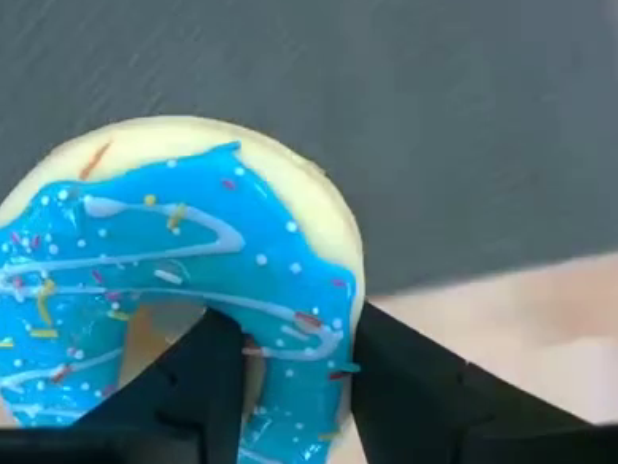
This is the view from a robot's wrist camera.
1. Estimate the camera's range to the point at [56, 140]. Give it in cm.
17.7 centimetres
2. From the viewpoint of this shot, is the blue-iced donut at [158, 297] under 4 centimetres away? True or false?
False
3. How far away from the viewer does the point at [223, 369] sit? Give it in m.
0.075 metres
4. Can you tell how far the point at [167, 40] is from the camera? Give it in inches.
7.2 inches
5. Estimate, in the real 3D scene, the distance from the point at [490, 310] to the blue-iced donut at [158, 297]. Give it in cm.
14.5 centimetres
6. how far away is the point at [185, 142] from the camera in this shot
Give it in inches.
3.2 inches
